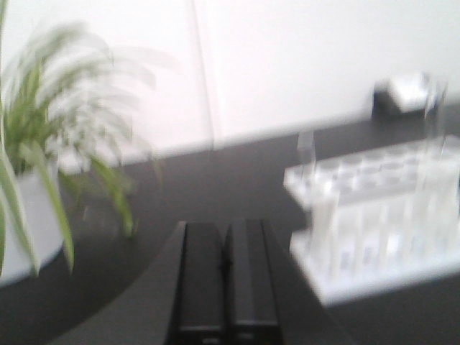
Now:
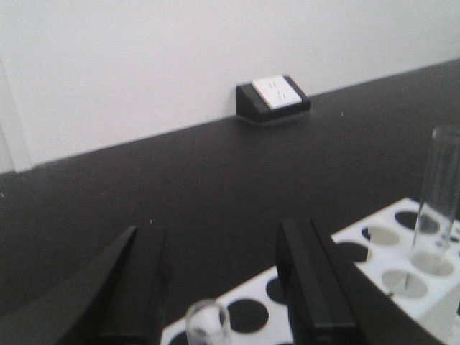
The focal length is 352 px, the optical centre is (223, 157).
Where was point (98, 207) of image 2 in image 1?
[264, 156]
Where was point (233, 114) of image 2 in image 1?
[370, 107]
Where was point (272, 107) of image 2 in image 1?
[405, 99]
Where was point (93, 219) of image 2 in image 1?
[261, 161]
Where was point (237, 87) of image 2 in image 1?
[375, 84]
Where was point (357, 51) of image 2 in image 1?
out of view
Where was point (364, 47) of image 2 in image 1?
out of view
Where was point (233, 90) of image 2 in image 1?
[372, 87]
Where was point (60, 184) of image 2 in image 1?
[241, 146]
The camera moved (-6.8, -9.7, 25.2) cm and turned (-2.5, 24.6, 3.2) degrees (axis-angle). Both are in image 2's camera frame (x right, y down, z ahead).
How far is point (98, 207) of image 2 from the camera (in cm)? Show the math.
Same point in image 1: (264, 156)
Lens distortion: small
With the camera's turn undone = (264, 156) rotated by (2.5, -24.6, -3.2) degrees = (108, 142)
Parallax in y = 142 - 207 = -65 px
Pixels from centre = 142 - 157 = -15 px
Depth = (focal length · move down - pixels from centre · move ahead) / parallax = (352 · (-9.7) - (-15) · 25.2) / (-65) = (-3414.4 - (-378)) / (-65) = -3036.4 / (-65) = 46.7 cm
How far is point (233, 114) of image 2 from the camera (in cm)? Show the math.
Same point in image 1: (370, 107)
Lens distortion: small
With the camera's turn undone = (370, 107) rotated by (2.5, -24.6, -3.2) degrees = (208, 92)
Parallax in x = 208 - 233 = -25 px
Pixels from centre = 208 - 223 = -15 px
Depth = (focal length · move right - pixels from centre · move ahead) / parallax = (352 · (-6.8) - (-15) · 25.2) / (-25) = (-2393.6 - (-378)) / (-25) = -2015.6 / (-25) = 80.6 cm
